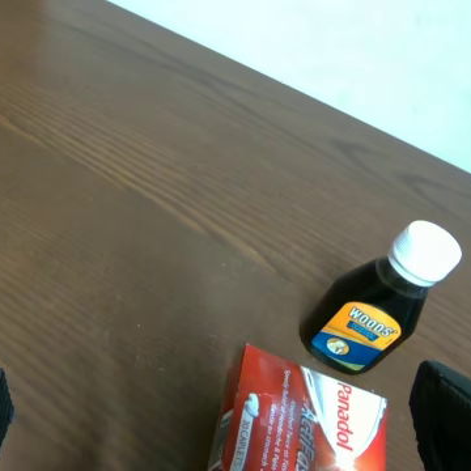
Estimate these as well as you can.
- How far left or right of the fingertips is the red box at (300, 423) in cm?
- 5.0 centimeters right
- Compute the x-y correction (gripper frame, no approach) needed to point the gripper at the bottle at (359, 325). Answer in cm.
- 9.3 centimeters right / 8.5 centimeters down
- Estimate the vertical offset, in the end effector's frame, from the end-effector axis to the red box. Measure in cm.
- 10.6 centimeters down
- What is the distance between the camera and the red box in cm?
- 21.3 centimeters
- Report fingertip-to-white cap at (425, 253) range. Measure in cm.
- 16.6 centimeters
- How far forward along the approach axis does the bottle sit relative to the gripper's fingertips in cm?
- 13.1 centimeters
